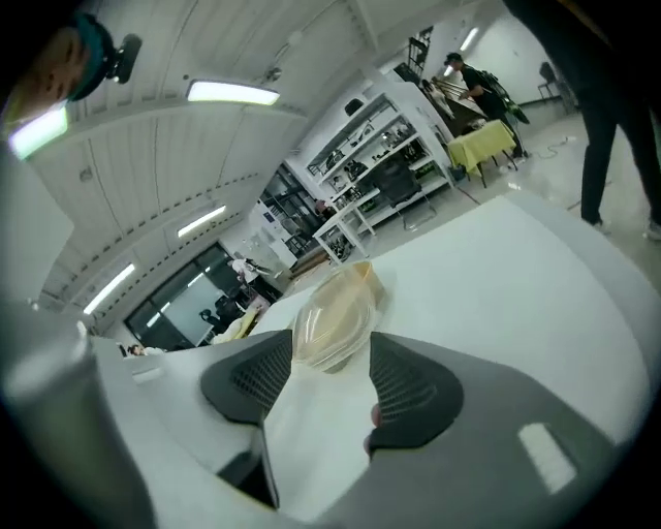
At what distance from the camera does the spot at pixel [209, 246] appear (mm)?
4165 millimeters
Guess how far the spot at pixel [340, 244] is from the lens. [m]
3.451 meters
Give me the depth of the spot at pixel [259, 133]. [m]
2.354 meters
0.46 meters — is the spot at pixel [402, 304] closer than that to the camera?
yep
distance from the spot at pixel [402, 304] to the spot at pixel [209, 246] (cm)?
555.6 centimeters
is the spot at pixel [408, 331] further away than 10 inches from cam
nope
